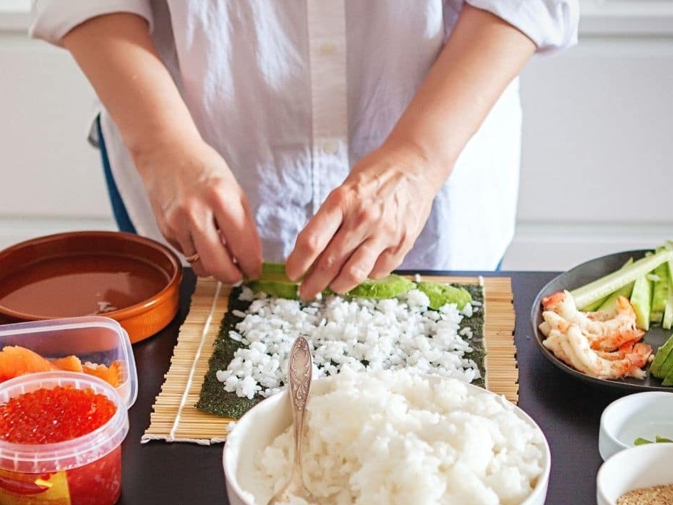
Distance of the bamboo sushi rolling mat near (207, 329) relative to the metal spoon near (298, 410)? Reply in plain English.
My estimate is 236 mm.

Distance of the brown glazed dish near (81, 281) relative to the white bowl of cooked rice near (391, 481)? Reply in plain English.
My estimate is 423 mm.

Could you estimate how far the brown glazed dish is from the camera? Reply in plain English.
1163 mm or so.

Give me a length estimate for the bamboo sushi rolling mat. Reply in plain English.
I make the bamboo sushi rolling mat about 265 mm.

which is deeper the bamboo sushi rolling mat or the metal spoon
Reply in plain English.
Probably the bamboo sushi rolling mat.

I'd like the distance from the camera to the white bowl of cooked rice near (391, 481). Reply in plain English.
It's 823 mm away.

